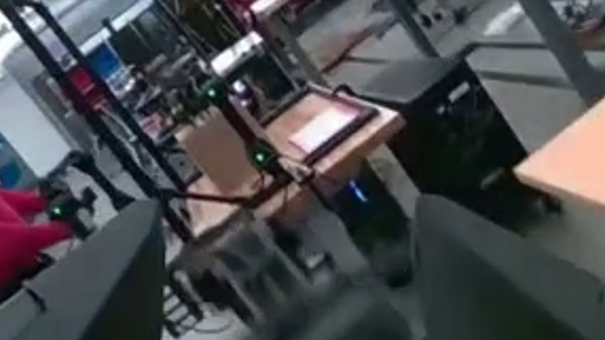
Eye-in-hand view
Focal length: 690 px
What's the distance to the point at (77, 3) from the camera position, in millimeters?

4811 mm

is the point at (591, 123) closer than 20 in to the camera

no

